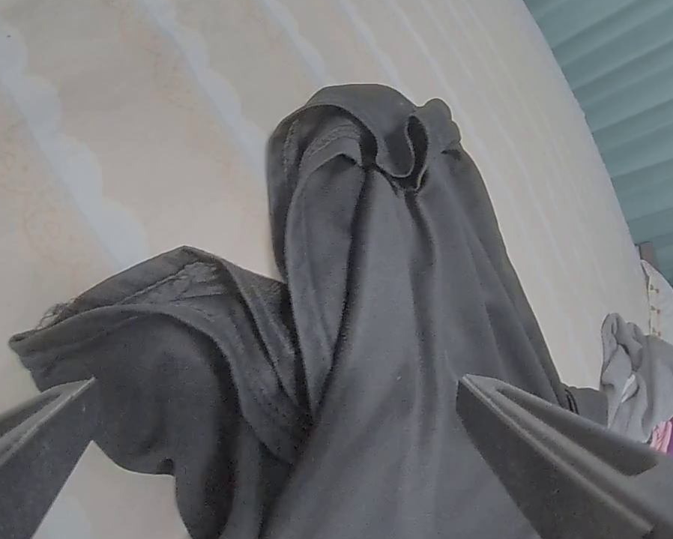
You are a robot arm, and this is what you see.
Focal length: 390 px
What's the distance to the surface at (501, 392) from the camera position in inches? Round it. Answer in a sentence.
Looking through the camera, the surface at (501, 392) is about 4 inches away.

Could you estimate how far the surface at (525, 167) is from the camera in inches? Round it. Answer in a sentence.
Looking through the camera, the surface at (525, 167) is about 17 inches away.

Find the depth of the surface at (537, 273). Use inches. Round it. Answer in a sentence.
Judging by eye, the surface at (537, 273) is 15 inches from the camera.

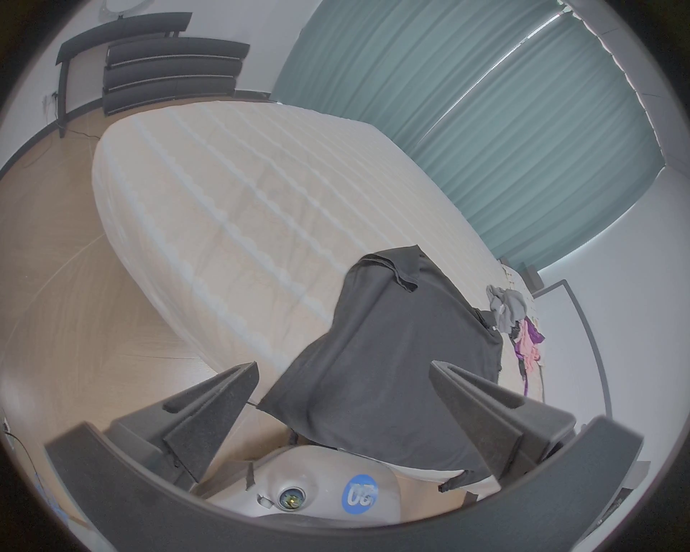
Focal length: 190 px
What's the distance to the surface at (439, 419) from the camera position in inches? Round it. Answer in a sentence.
Looking through the camera, the surface at (439, 419) is about 9 inches away.

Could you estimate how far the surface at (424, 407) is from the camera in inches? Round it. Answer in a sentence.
Looking through the camera, the surface at (424, 407) is about 9 inches away.

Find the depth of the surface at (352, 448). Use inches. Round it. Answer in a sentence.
Judging by eye, the surface at (352, 448) is 7 inches from the camera.

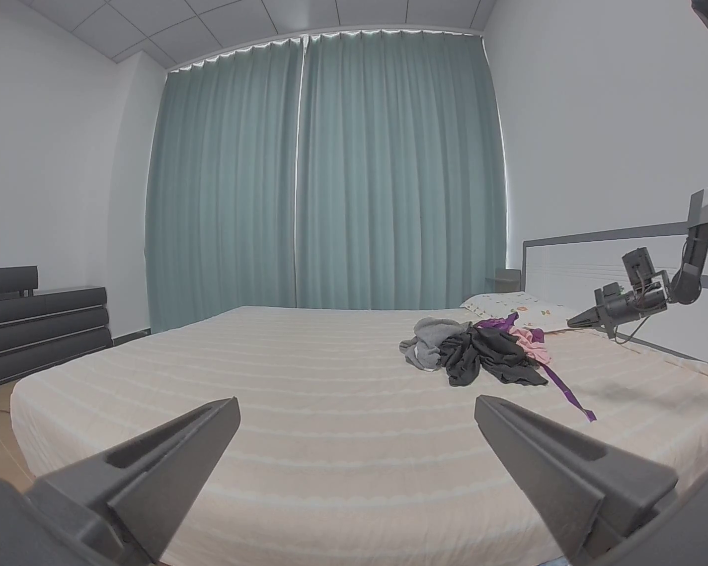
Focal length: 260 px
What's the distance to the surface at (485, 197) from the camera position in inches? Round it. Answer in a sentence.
Looking through the camera, the surface at (485, 197) is about 73 inches away.

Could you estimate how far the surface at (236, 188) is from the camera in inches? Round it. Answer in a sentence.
Looking through the camera, the surface at (236, 188) is about 79 inches away.

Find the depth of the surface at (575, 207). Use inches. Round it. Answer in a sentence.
Judging by eye, the surface at (575, 207) is 40 inches from the camera.

